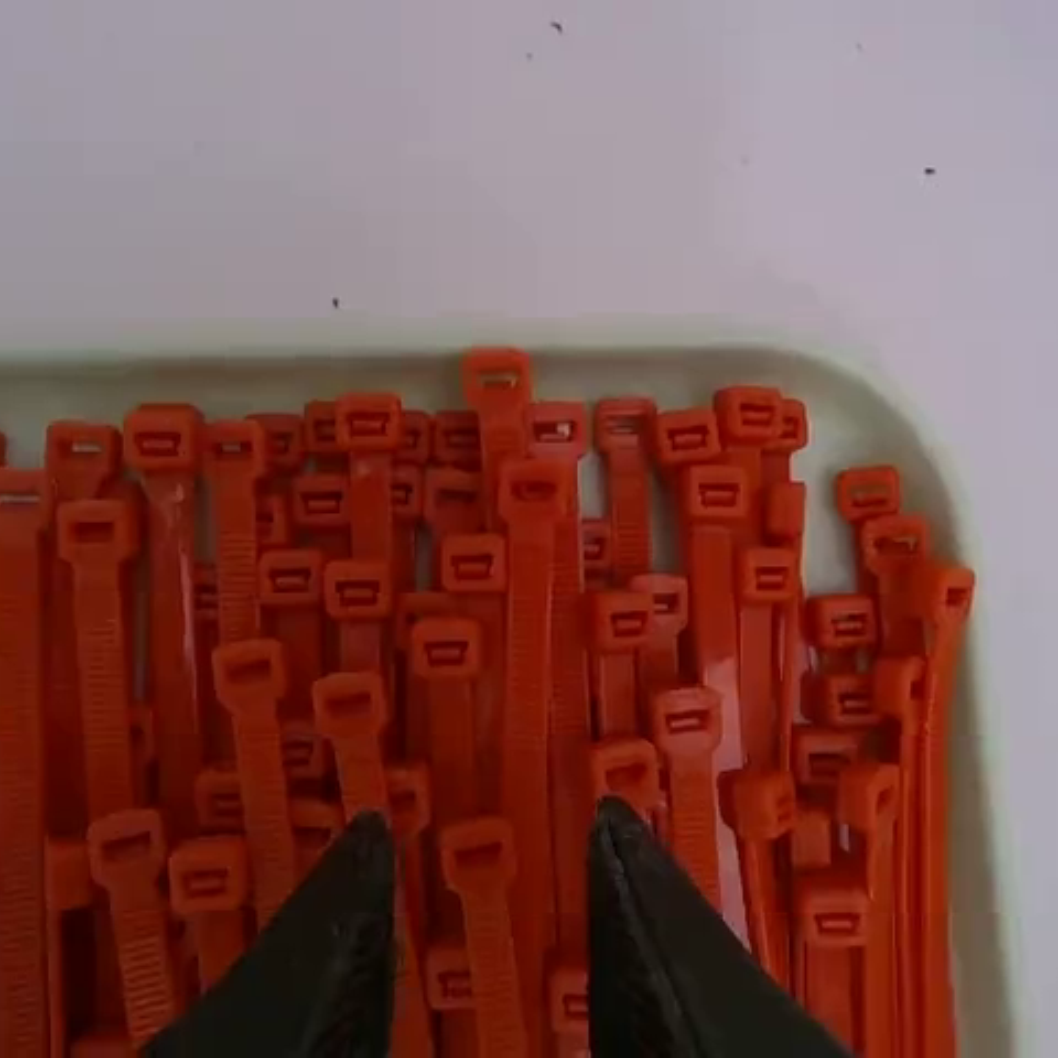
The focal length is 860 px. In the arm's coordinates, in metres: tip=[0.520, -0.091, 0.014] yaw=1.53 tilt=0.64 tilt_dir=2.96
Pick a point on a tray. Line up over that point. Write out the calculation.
Tray: at (869, 397)
Going straight down, the gripper lands at: (480, 824)
Error right in the image ~ 0.062 m
Error up in the image ~ 0.063 m
Image right, in the arm's axes = (cos(yaw), sin(yaw)) = (cos(1.53), sin(1.53)) = (0.041, 0.999)
Image up, in the arm's axes = (-sin(yaw), cos(yaw)) = (-0.999, 0.041)
Move = error right * image right + error up * image up = 0.062 * (0.041, 0.999) + 0.063 * (-0.999, 0.041) = (-0.060, 0.065) m
Goal = tip + move = (0.520, -0.091) + (-0.060, 0.065) = (0.460, -0.026) m
Distance to move = sqrt((-0.060)**2 + 0.065**2) = 0.088 m
Already lined up (within 0.02 m)? 0.088 >= 0.02, so no
